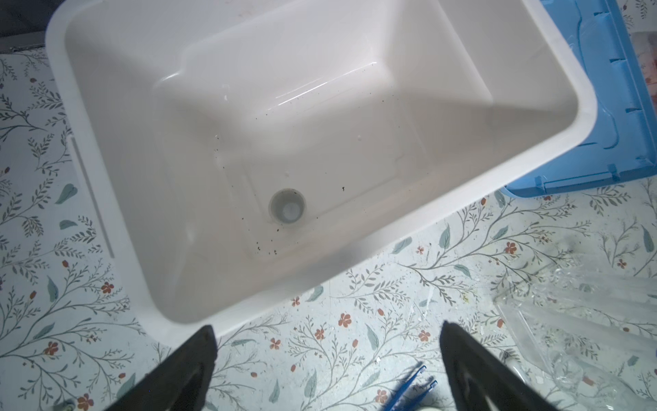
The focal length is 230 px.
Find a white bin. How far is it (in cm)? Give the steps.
Location: (533, 149)
Edges: (91, 186), (555, 26)
Size in the image = √((555 − 91)² + (186 − 26)²) = 491 px
True size ≈ 32.4 cm
Depth = focal length × true size / size in the image = 230 × 32.4 / 491 = 15.2 cm
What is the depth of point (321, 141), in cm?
32.4
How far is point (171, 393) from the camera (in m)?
0.07
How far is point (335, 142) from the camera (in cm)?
32.4
